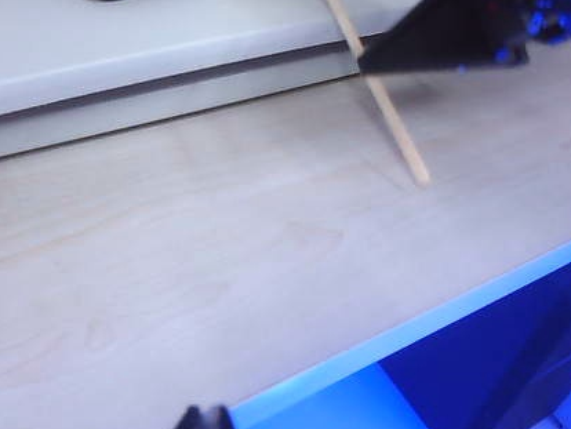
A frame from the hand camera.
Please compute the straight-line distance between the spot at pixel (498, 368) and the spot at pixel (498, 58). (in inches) Straight line: 26 inches.
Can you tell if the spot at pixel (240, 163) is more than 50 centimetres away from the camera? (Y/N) N
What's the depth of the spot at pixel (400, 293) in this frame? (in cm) 30 centimetres from the camera.
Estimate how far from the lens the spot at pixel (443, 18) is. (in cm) I'd say 31 centimetres.
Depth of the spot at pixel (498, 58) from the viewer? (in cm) Close to 31 centimetres.
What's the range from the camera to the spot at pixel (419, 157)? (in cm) I'd estimate 36 centimetres.
